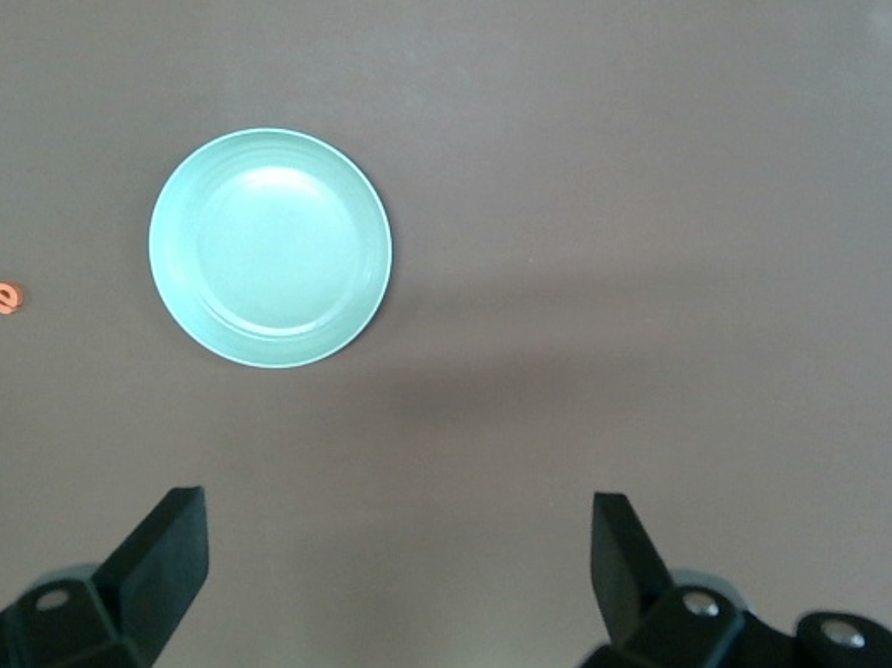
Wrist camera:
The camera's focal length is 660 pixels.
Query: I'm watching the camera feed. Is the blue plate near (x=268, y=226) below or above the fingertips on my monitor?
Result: above
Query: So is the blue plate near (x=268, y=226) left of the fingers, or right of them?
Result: left
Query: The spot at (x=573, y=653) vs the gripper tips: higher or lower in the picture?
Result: lower
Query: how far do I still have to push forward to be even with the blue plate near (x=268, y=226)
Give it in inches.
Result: about 15.9 in
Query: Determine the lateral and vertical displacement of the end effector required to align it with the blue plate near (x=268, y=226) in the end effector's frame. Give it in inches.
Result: left 5.4 in; up 1.9 in
